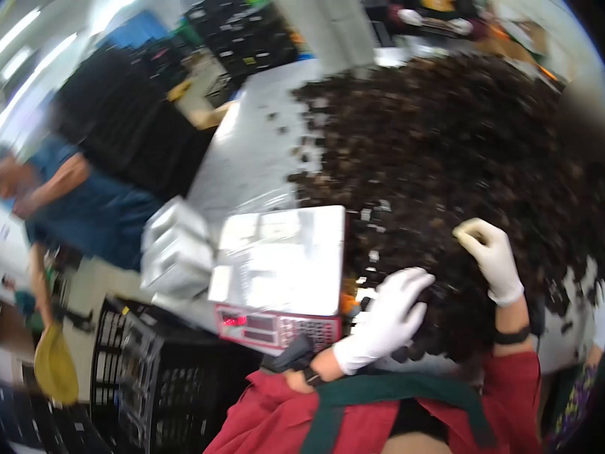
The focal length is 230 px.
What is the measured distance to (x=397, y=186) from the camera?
537 mm

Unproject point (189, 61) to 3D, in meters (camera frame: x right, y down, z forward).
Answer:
(-2.828, -4.258, 4.323)

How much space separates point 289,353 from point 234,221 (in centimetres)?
35.2

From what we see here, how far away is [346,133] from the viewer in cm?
63.4

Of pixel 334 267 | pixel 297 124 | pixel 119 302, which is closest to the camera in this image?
pixel 334 267

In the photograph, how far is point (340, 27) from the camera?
0.694m

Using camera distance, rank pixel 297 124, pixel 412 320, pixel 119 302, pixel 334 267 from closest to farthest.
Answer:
pixel 412 320 < pixel 334 267 < pixel 119 302 < pixel 297 124

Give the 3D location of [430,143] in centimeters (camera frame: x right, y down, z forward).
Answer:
(29.9, -18.9, 45.4)

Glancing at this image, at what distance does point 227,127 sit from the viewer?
998 mm

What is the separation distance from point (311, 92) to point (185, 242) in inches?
29.80

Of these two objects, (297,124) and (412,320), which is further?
(297,124)

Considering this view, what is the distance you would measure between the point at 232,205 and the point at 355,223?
405 mm

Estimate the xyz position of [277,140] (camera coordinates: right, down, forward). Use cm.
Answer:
(-8.8, -31.2, 79.7)

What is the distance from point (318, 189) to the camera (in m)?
0.640

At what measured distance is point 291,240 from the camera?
477 millimetres

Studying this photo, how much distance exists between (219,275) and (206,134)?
1.397 m

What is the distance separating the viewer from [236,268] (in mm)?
483

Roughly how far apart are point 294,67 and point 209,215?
2.803 feet

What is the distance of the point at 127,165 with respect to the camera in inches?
32.03

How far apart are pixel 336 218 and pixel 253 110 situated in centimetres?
78.2

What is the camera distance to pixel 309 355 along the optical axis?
32.3 cm
